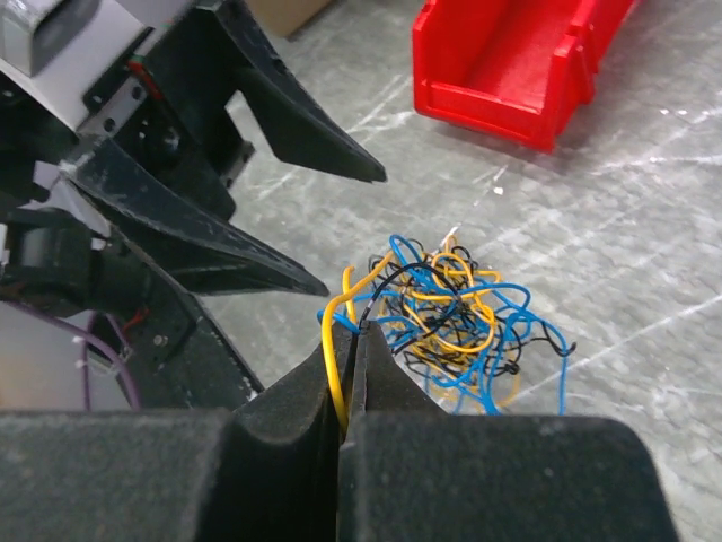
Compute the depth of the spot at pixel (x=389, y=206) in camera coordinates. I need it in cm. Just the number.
42.0
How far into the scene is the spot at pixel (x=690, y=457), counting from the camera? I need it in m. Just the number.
0.271
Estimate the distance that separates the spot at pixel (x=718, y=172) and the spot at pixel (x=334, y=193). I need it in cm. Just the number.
29.4
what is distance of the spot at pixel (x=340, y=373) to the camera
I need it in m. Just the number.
0.098
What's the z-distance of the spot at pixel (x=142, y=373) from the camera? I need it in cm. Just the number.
51.7
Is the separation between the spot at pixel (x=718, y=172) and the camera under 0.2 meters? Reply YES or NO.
NO
